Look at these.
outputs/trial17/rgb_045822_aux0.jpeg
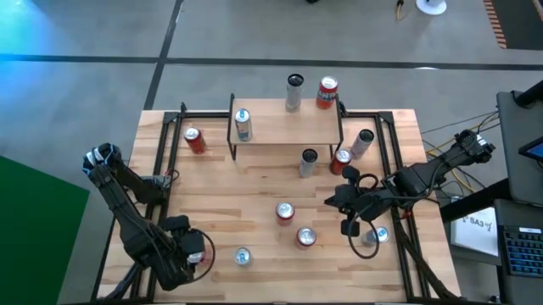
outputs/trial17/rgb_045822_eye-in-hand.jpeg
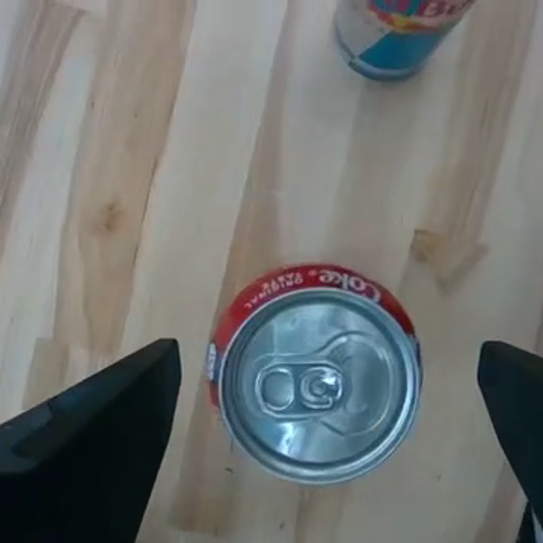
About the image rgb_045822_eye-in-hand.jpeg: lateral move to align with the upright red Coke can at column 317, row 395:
left: 0.2 centimeters
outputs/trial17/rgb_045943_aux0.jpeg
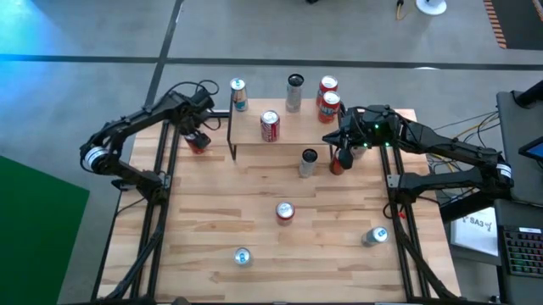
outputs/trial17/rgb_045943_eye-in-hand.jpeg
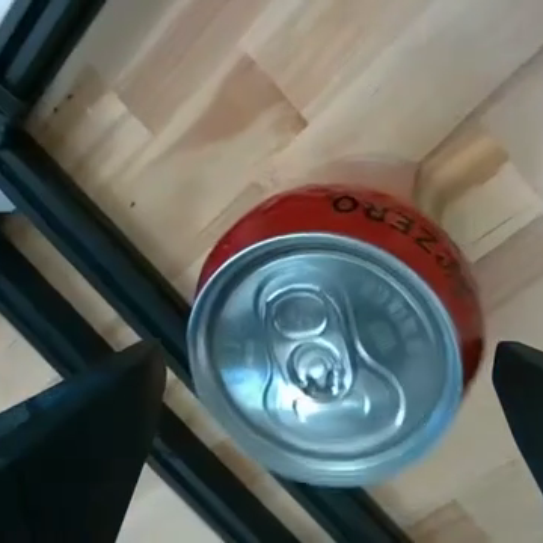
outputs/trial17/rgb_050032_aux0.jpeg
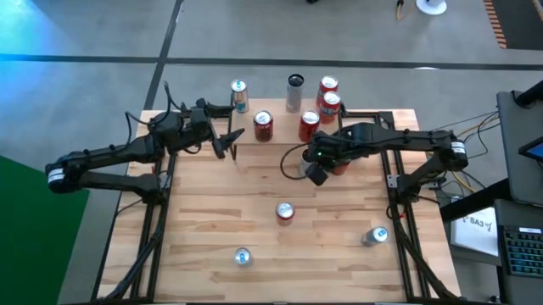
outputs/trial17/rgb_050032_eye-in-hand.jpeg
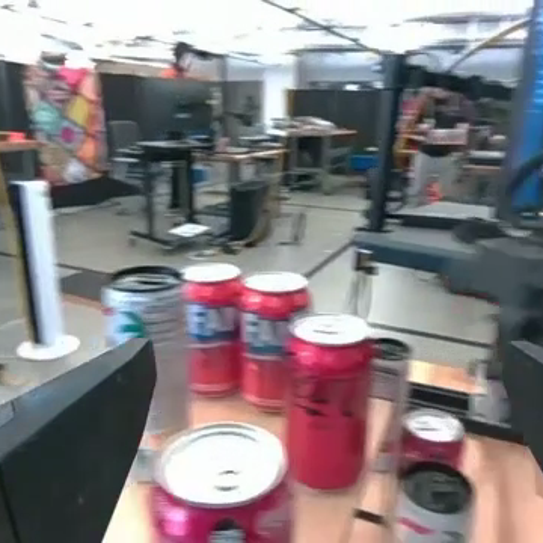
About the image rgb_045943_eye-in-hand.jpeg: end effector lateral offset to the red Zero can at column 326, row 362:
left: 0.3 centimeters
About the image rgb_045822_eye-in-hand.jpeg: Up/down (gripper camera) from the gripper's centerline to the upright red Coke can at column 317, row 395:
down
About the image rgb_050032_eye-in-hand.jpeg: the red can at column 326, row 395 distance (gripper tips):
23.3 centimeters
